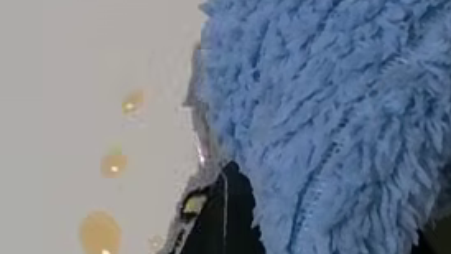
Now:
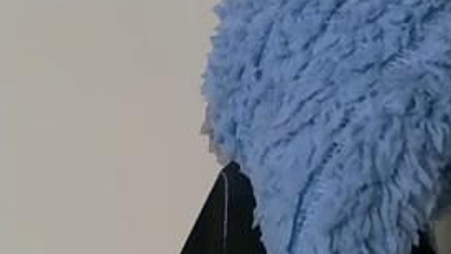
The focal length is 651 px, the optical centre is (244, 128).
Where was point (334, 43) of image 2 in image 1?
moved
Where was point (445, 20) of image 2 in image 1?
moved
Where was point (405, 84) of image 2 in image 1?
moved
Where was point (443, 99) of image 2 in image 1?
moved
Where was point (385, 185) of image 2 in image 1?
moved
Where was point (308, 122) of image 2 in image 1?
moved
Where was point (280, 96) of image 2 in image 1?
moved
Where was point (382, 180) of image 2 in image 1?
moved
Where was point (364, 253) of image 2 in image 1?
moved
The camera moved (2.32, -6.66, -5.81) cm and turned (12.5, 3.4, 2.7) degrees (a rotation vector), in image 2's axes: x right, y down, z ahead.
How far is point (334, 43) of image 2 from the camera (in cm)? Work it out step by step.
In image 1: it moved, so can't triangulate
Estimated depth ≈ 8.8 cm
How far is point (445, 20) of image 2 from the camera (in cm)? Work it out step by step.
In image 1: it moved, so can't triangulate
Estimated depth ≈ 8.5 cm
